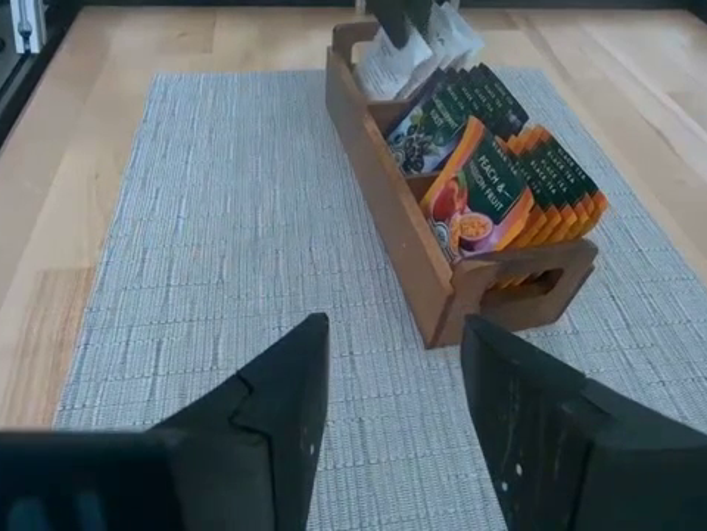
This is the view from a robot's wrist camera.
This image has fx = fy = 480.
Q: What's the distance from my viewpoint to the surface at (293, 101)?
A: About 403 mm
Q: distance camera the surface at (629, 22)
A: About 552 mm
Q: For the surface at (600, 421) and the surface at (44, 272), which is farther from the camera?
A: The surface at (44, 272)
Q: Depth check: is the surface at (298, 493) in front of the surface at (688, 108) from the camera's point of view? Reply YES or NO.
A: YES
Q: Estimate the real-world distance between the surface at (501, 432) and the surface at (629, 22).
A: About 632 mm
